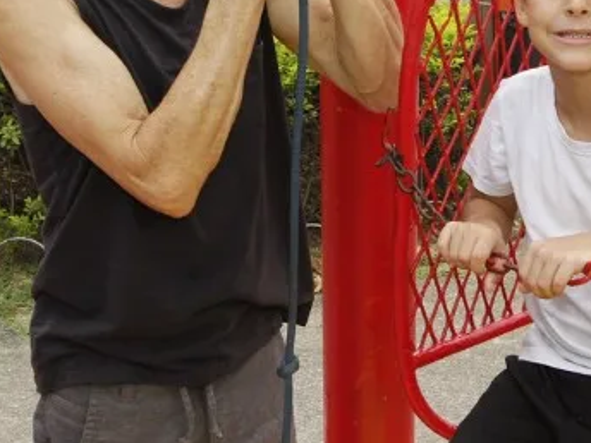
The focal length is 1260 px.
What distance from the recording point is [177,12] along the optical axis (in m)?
1.85

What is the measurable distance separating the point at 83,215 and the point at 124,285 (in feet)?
0.39

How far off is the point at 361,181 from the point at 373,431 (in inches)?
17.0

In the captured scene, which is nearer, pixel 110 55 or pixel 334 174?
pixel 110 55

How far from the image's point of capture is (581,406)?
195 cm

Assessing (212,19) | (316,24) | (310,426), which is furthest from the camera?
(310,426)

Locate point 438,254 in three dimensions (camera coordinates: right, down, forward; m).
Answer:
(0.22, 0.05, 1.94)

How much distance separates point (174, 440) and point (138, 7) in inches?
25.5

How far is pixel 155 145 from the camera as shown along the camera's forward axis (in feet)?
5.49

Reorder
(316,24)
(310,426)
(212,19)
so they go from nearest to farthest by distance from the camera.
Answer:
1. (212,19)
2. (316,24)
3. (310,426)

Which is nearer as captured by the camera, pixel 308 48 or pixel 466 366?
pixel 308 48

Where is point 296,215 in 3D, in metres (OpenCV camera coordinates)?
(0.00, -0.01, 1.80)

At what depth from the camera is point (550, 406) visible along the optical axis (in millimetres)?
1977

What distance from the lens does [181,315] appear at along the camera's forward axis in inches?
72.9

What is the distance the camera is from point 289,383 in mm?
1957

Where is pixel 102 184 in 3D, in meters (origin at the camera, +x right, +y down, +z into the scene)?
(-0.28, -0.05, 1.82)

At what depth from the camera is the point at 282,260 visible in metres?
2.01

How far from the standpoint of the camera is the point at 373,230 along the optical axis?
2058mm

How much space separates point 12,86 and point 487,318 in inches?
39.9

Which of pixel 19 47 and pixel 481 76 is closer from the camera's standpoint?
pixel 19 47

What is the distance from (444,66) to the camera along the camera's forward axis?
88.1 inches

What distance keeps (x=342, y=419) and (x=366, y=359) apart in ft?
0.39

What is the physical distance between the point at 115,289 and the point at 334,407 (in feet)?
1.63
